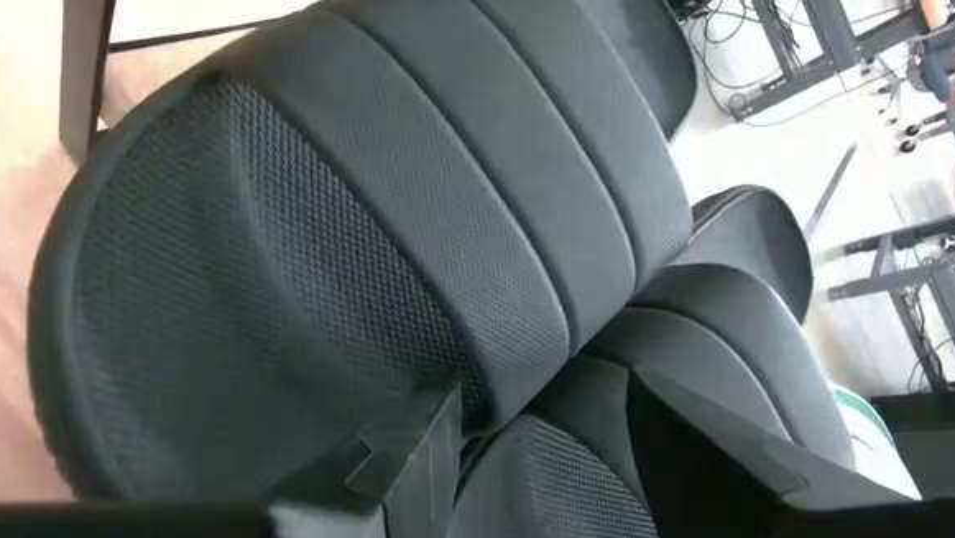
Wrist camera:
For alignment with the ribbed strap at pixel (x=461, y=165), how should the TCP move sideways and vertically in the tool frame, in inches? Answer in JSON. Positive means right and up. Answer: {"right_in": -0.7, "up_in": 1.7}
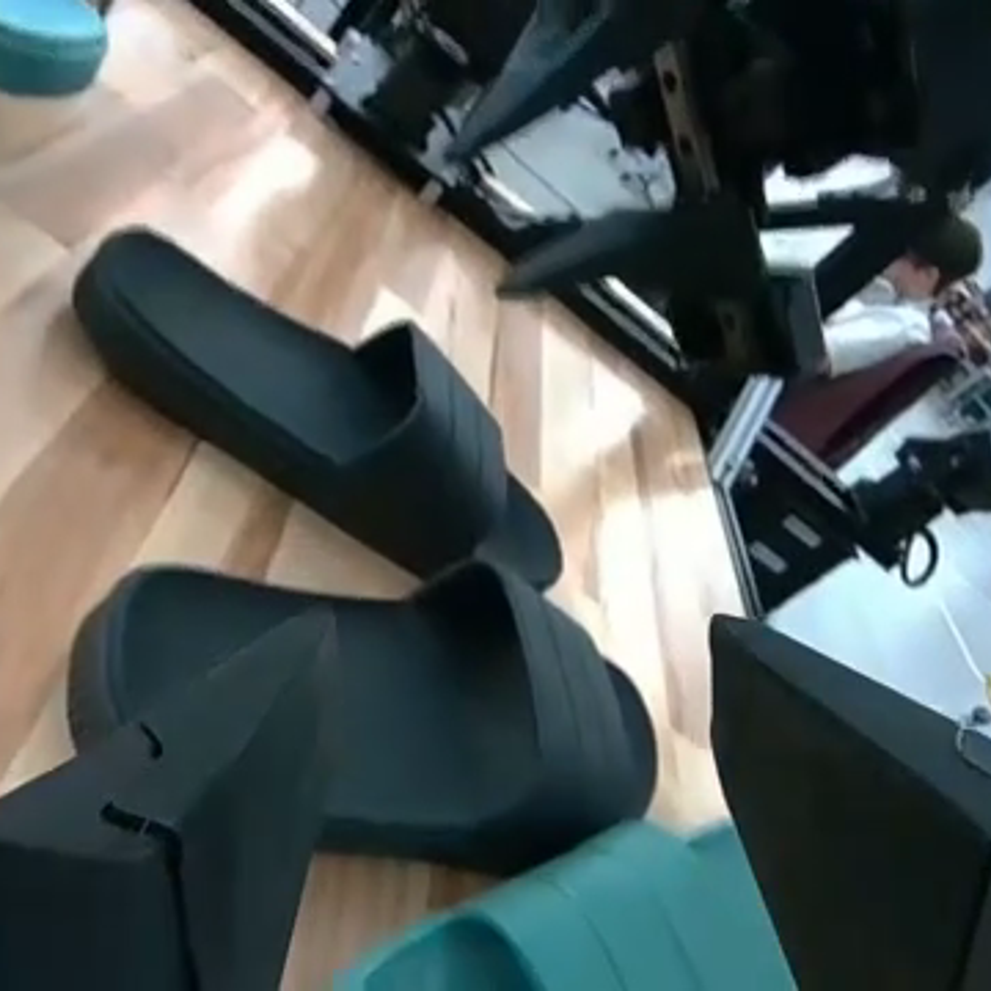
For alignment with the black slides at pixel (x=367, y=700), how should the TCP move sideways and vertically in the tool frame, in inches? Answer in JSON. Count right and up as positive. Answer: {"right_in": -1.6, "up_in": -4.4}
